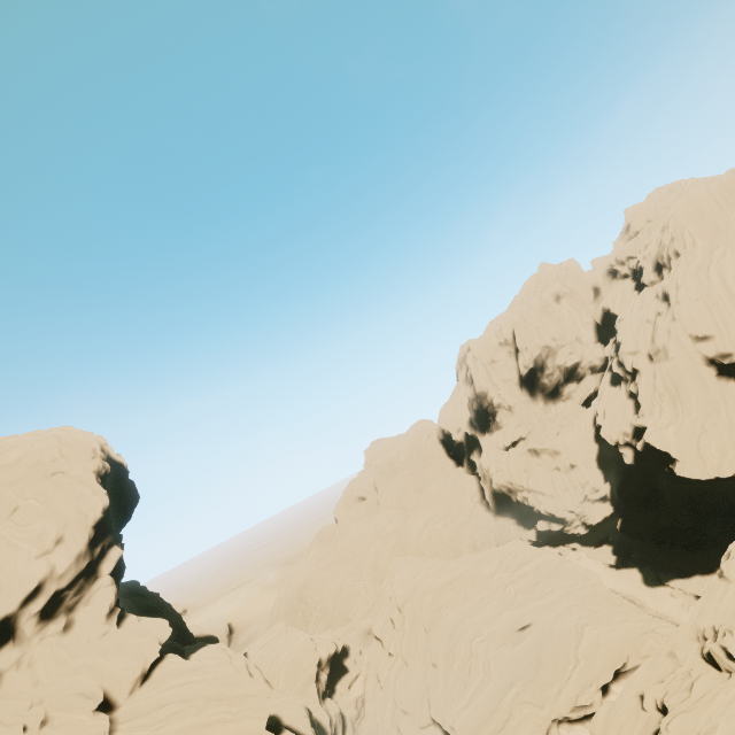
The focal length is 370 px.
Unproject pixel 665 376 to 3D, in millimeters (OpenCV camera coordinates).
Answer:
(35909, 1038, 44281)

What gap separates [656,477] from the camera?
156 ft

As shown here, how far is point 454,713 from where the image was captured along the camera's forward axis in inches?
1320

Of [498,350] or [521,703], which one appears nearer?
[521,703]

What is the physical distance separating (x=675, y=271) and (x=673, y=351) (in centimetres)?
1153

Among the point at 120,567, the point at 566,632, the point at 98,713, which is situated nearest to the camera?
the point at 98,713

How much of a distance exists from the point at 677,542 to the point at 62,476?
227 feet

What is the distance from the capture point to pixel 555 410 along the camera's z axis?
6956 centimetres

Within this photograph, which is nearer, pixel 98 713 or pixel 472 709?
pixel 98 713

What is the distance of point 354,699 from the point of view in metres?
48.3

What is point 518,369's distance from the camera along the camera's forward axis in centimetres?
6681

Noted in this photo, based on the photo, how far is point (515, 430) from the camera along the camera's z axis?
2571 inches

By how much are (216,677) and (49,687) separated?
9712 mm

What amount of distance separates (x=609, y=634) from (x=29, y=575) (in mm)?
48005

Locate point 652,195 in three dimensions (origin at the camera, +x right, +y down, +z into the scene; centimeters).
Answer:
(5664, -3408, 7294)

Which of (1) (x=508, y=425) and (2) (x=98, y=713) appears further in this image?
(1) (x=508, y=425)

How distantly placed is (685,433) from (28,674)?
59.8 metres

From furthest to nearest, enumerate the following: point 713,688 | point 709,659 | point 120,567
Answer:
point 120,567, point 709,659, point 713,688

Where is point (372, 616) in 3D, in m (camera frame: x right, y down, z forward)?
(0.96, 46.01, 68.00)

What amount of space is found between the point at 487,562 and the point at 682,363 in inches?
1383

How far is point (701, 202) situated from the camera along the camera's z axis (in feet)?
165

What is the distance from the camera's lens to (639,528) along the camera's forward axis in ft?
165

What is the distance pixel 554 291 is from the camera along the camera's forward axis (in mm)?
68938
